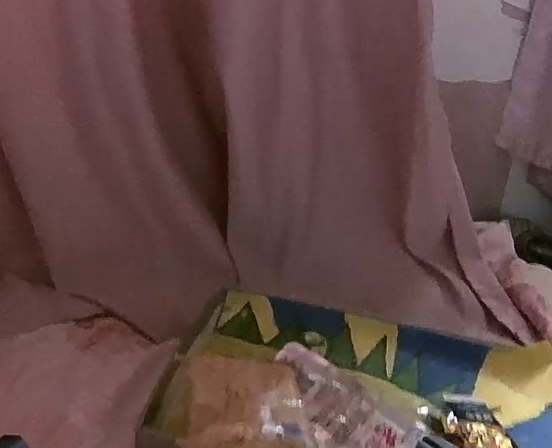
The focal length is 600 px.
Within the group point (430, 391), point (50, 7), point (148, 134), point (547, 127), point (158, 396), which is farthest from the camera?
point (547, 127)

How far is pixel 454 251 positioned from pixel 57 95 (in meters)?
0.487

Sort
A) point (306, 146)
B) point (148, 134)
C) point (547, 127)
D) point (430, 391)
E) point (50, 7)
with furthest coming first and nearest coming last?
point (547, 127) → point (306, 146) → point (148, 134) → point (430, 391) → point (50, 7)

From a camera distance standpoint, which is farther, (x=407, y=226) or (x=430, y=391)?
(x=407, y=226)

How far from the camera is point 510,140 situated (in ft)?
2.964

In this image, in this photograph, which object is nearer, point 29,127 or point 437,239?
point 29,127

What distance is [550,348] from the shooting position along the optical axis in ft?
1.761

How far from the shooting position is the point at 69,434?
35.0 centimetres

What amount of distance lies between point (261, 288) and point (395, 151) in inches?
8.74

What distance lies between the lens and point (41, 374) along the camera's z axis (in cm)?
40.2

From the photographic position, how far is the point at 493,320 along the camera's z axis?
2.166 ft

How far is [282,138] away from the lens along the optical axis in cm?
64.8

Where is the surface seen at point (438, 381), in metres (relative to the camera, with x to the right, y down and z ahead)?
(0.154, 0.142, 0.523)

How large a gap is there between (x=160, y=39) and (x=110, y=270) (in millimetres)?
233

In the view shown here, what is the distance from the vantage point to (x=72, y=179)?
51.5 centimetres

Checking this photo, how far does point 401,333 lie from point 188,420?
29.2cm

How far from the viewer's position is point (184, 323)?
21.75 inches

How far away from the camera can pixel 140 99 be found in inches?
21.79

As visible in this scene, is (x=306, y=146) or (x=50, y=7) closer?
(x=50, y=7)

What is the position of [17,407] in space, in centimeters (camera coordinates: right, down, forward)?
(-17.4, 12.2, 35.9)

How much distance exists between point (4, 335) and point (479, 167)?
0.745 meters

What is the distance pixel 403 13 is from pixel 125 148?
1.066 ft

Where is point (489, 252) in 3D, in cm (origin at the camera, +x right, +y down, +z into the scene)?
(26.9, 3.1, 71.4)
